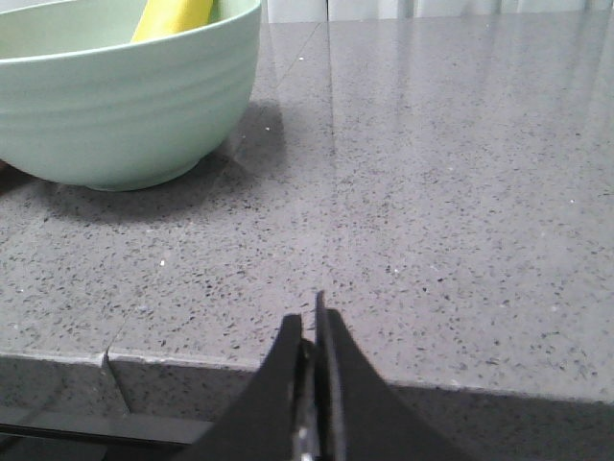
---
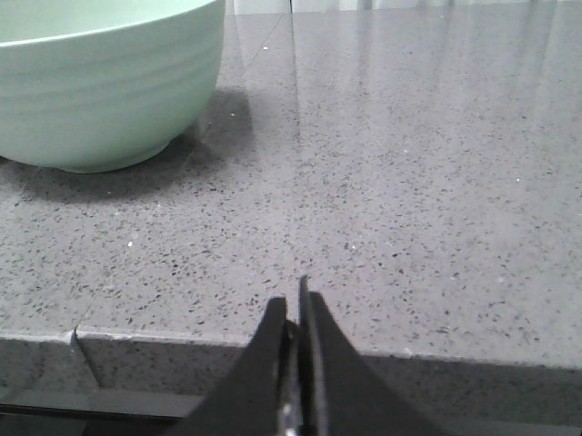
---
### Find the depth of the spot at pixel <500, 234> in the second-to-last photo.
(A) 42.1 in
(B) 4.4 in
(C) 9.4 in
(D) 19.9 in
(C) 9.4 in

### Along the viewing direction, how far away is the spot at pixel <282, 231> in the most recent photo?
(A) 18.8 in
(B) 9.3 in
(B) 9.3 in

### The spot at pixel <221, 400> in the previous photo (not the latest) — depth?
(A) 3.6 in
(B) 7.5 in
(B) 7.5 in

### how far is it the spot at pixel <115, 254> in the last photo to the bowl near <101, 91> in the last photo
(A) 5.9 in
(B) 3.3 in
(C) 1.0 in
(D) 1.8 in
(B) 3.3 in

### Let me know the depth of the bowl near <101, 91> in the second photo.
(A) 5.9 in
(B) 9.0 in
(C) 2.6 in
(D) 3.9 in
(B) 9.0 in

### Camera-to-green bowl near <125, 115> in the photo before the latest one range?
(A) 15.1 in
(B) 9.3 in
(B) 9.3 in

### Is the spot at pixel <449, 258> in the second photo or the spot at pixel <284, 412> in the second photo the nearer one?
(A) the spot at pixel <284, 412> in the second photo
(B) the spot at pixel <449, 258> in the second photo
(A) the spot at pixel <284, 412> in the second photo

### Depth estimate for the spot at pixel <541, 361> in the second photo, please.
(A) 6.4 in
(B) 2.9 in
(A) 6.4 in

